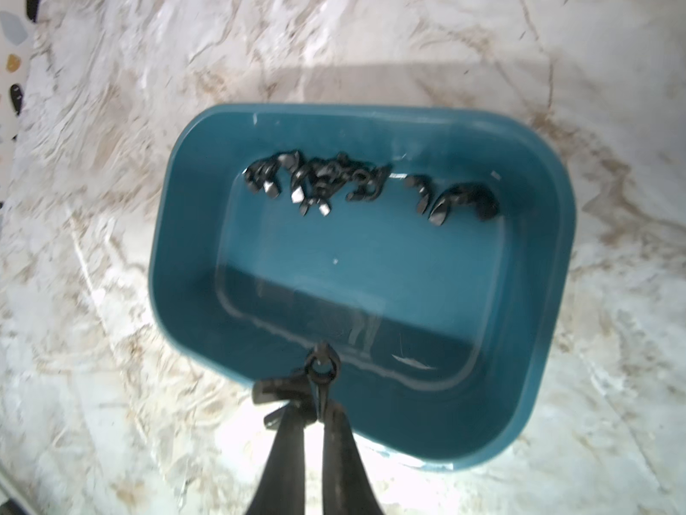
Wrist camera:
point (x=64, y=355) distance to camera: 325 mm
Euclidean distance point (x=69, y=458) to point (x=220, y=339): 311 mm
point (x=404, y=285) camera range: 208 mm
